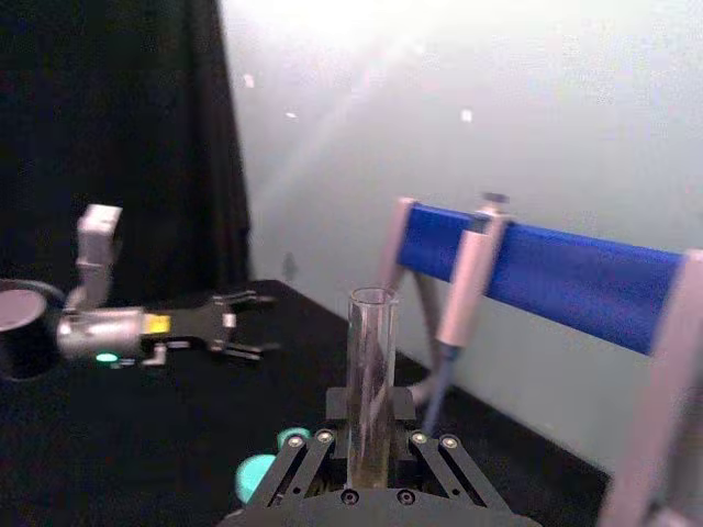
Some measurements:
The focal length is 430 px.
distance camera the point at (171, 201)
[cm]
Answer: It's roughly 103.5 centimeters from the lens.
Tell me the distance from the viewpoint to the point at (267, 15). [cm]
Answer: Depth: 83.9 centimeters.
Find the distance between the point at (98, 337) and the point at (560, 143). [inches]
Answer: Roughly 20.3 inches in a straight line.
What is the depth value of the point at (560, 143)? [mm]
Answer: I'd estimate 430 millimeters.
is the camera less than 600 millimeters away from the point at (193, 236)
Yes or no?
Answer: no
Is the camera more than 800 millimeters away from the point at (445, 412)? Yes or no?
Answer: no
